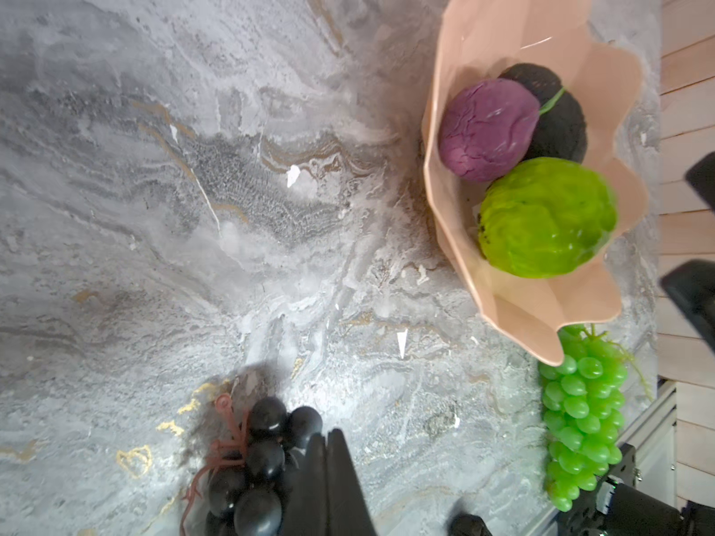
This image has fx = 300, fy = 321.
Query: A vertical line starts at the photo's centre and slides sideways. To reach a side edge without ever crossing the lime-green lumpy fruit near (550, 207), which way should it slide, right or left?
Result: Left.
Query: If the image were cropped to keep only x >= width / 2, would the part of the fruit bowl near (493, 34) be cut out?
Result: No.
Query: Cutting away the image from the bottom up, is the lime-green lumpy fruit near (550, 207) gone before the purple fruit near (490, 118)?
Result: Yes.
